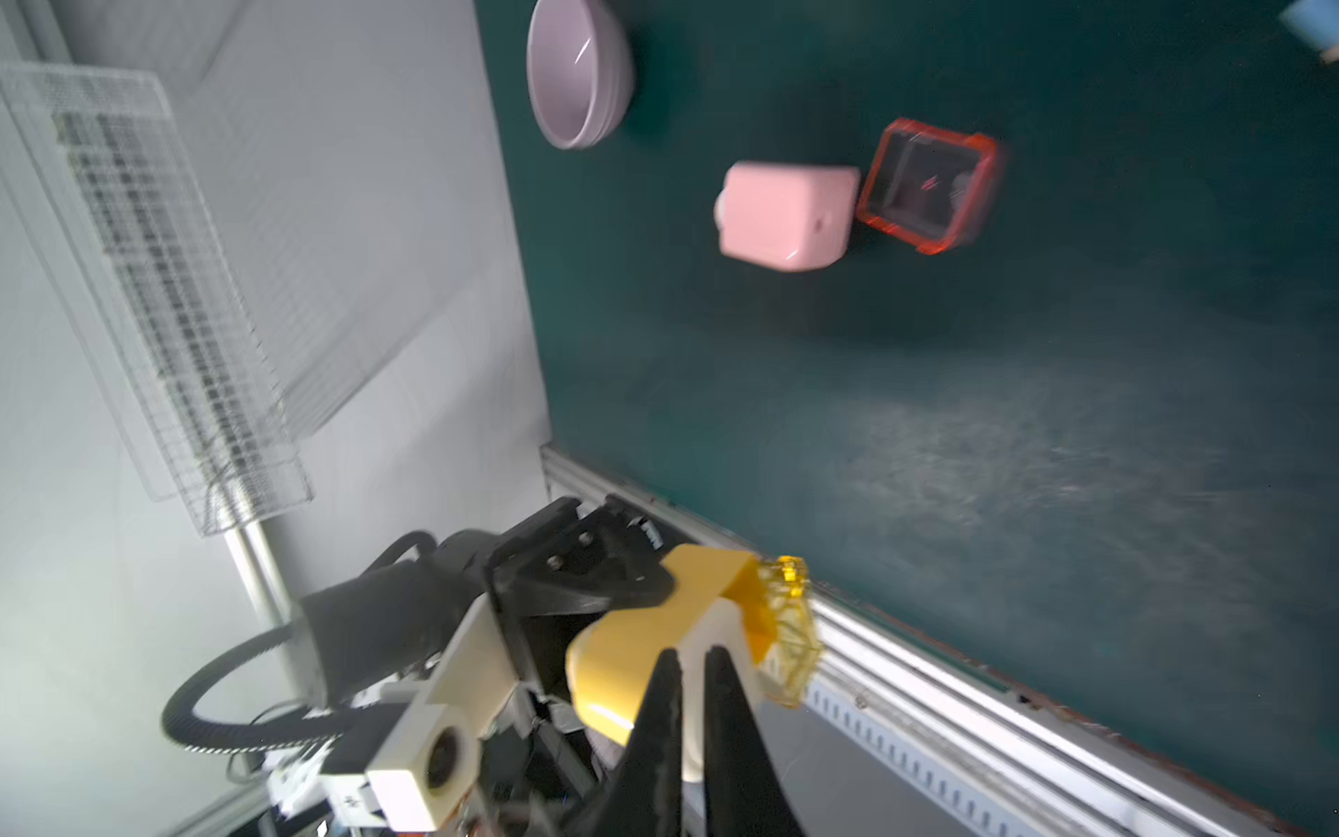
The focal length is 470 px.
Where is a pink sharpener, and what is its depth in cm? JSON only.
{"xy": [783, 207], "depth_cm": 28.1}
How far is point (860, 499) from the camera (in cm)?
37.7
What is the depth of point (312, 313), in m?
0.571
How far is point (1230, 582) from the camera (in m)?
0.234
